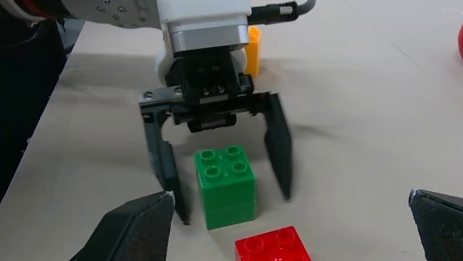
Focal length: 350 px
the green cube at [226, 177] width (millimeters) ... 30
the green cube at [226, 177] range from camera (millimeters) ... 189
